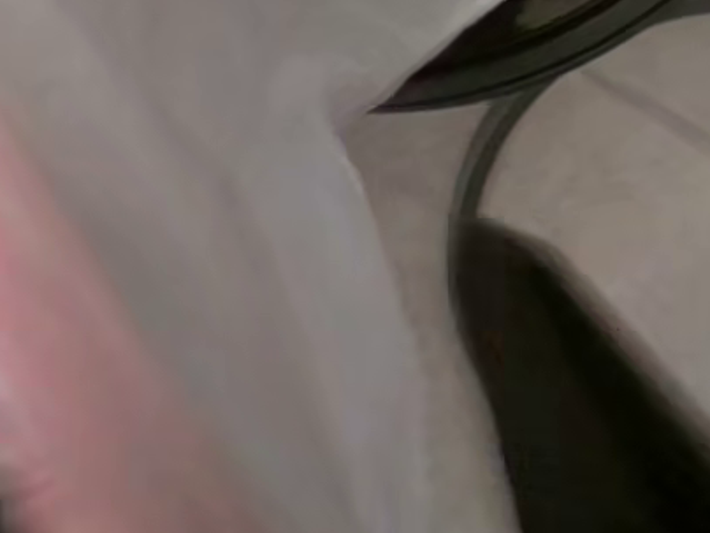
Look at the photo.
distance from camera to the spot at pixel <489, 167> (centimetres): 60
the spot at pixel <535, 104> depth (from camera) (centimetres): 59
the spot at pixel <489, 167> to the spot at pixel <514, 204> straight line (centimetres): 2
real distance the spot at pixel <658, 250> to the spot at pixel <535, 104> (centimetres): 10
the spot at pixel <658, 250> depth (from camera) (centimetres): 59
the spot at pixel <450, 454> distance from lens (centimetres): 66
